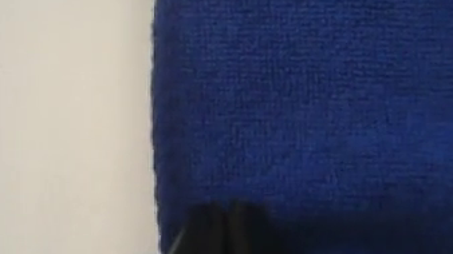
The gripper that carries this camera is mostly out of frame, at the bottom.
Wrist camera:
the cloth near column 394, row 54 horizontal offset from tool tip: 3 cm to the right
